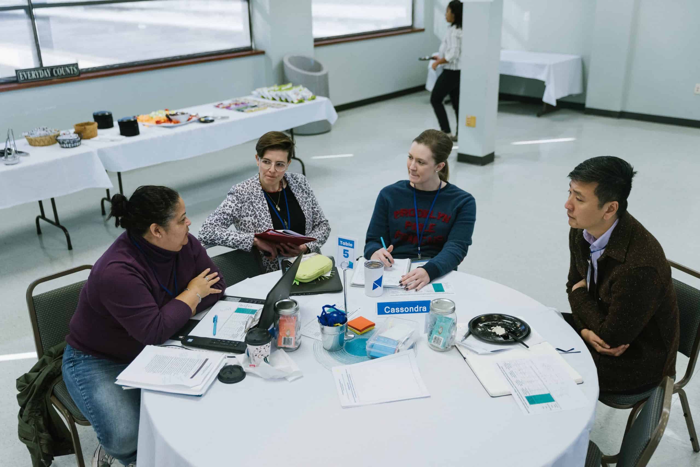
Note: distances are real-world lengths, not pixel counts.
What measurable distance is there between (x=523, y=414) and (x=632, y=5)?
7594 mm

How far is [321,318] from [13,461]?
156 centimetres

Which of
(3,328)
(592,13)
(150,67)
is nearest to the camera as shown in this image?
(3,328)

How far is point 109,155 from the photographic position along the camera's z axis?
15.1 feet

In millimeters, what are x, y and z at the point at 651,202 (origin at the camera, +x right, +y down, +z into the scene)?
(2682, -277, 5312)

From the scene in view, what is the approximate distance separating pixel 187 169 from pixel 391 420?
5358mm

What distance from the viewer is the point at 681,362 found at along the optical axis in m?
3.04

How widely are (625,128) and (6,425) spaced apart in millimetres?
7607

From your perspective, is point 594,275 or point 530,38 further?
point 530,38

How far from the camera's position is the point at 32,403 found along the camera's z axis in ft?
7.19

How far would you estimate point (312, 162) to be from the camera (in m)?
6.62

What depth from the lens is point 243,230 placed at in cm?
302

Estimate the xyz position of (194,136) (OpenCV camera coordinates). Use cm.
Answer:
(-135, -84, 517)

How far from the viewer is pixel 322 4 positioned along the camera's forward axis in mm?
8625

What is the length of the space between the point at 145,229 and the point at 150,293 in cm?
23

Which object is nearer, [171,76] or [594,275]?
[594,275]

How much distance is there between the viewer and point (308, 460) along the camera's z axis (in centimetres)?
153

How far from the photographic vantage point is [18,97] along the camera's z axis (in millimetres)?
5645

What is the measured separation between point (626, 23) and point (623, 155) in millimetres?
2236

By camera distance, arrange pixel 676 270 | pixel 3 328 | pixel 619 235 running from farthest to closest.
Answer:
pixel 676 270, pixel 3 328, pixel 619 235

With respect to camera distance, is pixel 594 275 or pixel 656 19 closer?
pixel 594 275

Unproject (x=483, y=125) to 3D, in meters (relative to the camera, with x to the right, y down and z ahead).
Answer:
(1.42, -1.15, 6.37)

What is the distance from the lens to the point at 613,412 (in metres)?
2.72
